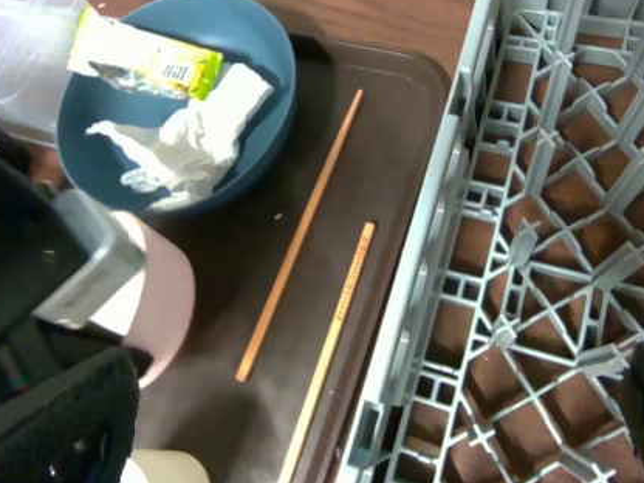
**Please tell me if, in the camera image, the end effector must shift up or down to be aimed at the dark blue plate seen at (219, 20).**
up

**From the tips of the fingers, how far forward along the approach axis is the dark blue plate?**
38.1 cm

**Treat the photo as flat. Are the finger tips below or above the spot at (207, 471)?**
above

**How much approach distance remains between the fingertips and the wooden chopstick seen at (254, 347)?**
20.7 cm

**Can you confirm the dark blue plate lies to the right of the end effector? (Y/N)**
N

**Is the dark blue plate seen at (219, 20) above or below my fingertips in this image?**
above

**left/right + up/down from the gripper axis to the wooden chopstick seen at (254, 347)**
8.4 cm left; 16.6 cm down

